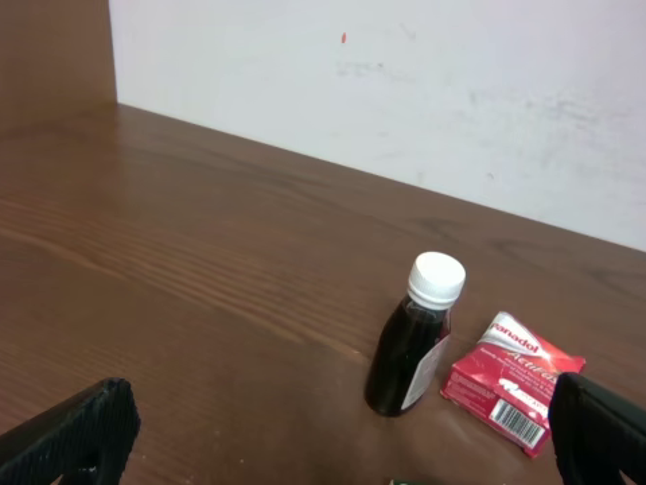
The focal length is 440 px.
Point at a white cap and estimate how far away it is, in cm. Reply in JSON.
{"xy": [435, 282], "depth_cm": 23.9}
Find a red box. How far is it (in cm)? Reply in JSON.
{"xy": [501, 381], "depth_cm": 28.6}
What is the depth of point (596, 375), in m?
0.359
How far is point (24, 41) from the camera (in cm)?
52.7
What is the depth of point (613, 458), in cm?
7.5
